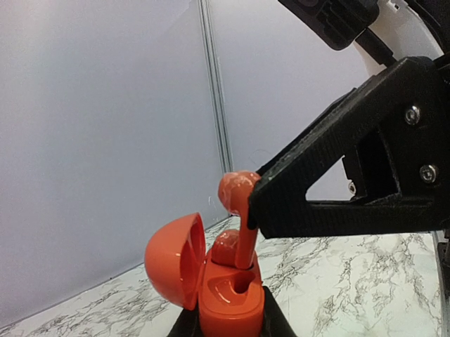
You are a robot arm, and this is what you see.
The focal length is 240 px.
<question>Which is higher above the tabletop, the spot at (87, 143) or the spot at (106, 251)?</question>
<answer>spot at (87, 143)</answer>
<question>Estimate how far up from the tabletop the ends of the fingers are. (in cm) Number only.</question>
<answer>25.1</answer>
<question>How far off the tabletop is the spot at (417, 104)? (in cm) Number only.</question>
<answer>32.2</answer>
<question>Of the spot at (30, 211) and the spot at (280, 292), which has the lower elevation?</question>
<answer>spot at (280, 292)</answer>
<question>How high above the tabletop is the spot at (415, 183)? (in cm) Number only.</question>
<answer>29.4</answer>
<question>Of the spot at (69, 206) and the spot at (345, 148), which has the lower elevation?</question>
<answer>spot at (69, 206)</answer>
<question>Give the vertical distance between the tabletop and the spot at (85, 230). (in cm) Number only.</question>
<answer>14.2</answer>
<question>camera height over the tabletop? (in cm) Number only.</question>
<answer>31.9</answer>
